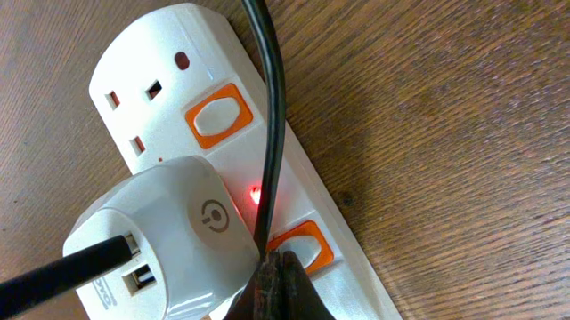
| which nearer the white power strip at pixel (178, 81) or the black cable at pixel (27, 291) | black cable |
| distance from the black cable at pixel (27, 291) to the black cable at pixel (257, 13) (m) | 0.081 |
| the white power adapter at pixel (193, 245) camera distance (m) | 0.079 |
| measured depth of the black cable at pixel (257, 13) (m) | 0.074 |
